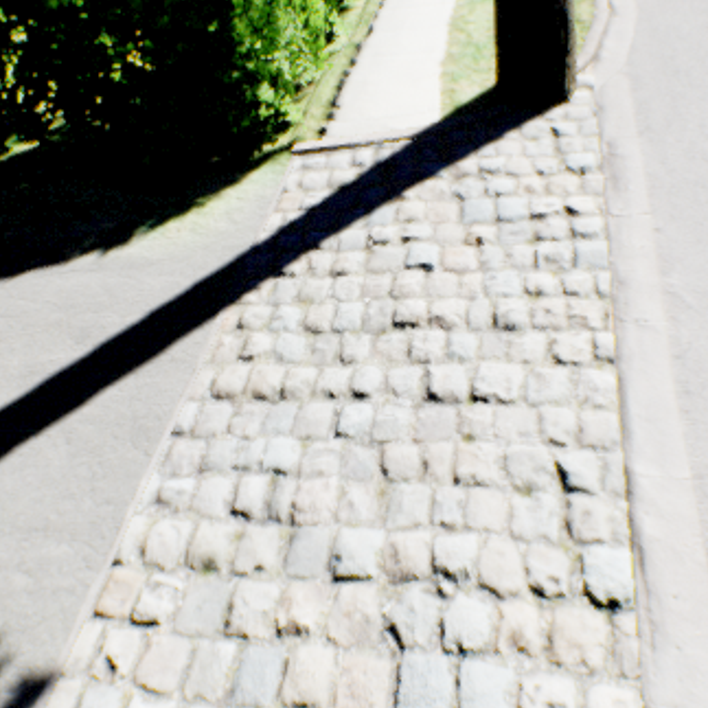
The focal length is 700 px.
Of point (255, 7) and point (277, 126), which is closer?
point (255, 7)

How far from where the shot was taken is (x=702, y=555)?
399 centimetres

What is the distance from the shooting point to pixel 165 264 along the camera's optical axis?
6.94 m

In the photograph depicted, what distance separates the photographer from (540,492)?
4.40m

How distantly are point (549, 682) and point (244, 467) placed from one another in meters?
2.36

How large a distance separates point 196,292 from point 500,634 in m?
4.07

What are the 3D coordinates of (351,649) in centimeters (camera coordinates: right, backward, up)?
(-1, -394, -160)

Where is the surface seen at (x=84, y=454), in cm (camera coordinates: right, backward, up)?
(-205, -538, -75)

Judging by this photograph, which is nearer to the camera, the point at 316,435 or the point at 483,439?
the point at 483,439

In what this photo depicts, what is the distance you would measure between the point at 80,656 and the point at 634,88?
748 centimetres

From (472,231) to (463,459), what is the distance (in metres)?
2.49

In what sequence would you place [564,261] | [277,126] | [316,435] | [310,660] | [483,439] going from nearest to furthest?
[310,660] < [483,439] < [316,435] < [564,261] < [277,126]

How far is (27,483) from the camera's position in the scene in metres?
5.29

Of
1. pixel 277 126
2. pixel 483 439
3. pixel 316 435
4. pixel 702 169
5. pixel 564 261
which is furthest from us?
pixel 277 126

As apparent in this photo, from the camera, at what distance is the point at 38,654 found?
14.2 feet

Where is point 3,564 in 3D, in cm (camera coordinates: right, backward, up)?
(-237, -483, -141)

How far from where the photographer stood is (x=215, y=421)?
5.35 meters

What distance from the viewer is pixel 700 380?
479cm

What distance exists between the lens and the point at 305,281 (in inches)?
248

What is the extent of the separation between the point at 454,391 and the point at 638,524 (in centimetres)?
148

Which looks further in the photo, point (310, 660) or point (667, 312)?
point (667, 312)

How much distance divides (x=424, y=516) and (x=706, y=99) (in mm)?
5645

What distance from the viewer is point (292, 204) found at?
7245 mm
